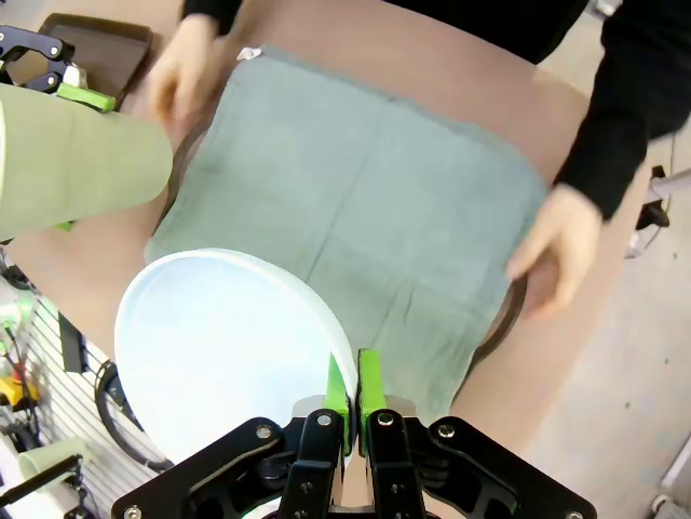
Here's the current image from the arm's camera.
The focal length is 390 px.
From where this photo was taken, how far away is the spot at pixel x=381, y=143? Use mm. Answer in a sentence.
The depth is 413 mm.
Can you tell how far the spot at pixel x=557, y=188 is from the camera? Use mm. Tell me briefly.
310 mm.
From this vantage point, how far off is the spot at pixel x=53, y=21? Use mm. Answer in a sentence.
The camera is 513 mm from the spot at pixel x=53, y=21.
I need to know which of the spot at pixel x=394, y=97 and the spot at pixel x=163, y=22 is farther from the camera. Answer in a sentence.
The more distant is the spot at pixel x=163, y=22.
How far would I have to move to get from the spot at pixel x=53, y=21 to the spot at pixel x=244, y=327 in a straight line? Use mm. Answer in a sentence.
I'd say 848 mm.
